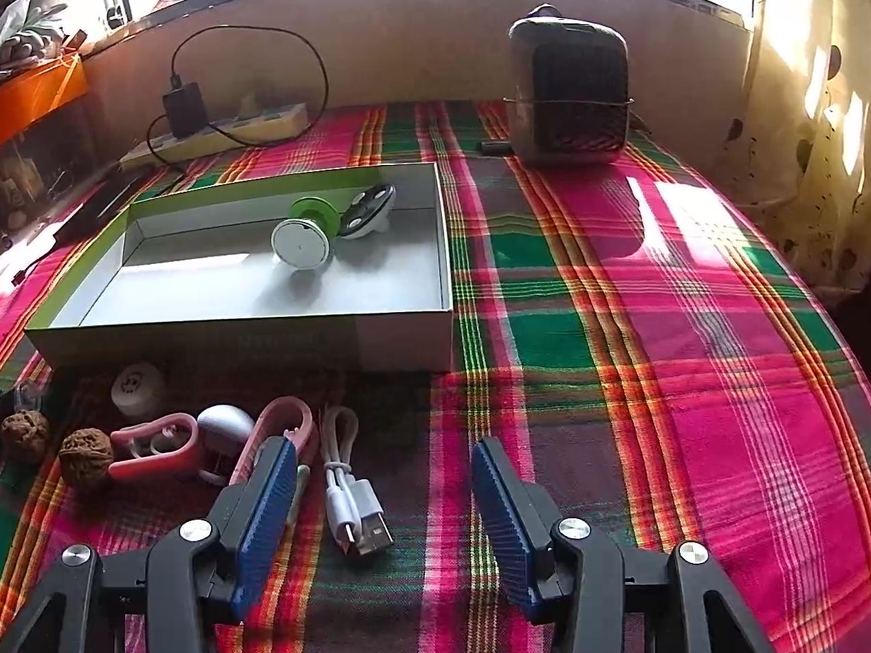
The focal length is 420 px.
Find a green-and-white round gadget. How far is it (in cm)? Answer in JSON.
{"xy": [300, 238], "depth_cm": 23.0}
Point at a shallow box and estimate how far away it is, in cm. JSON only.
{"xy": [182, 279], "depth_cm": 25.7}
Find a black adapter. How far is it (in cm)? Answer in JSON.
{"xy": [185, 111], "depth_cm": 43.8}
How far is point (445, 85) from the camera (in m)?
0.50
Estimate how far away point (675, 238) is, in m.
0.24
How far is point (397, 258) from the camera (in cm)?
24.3
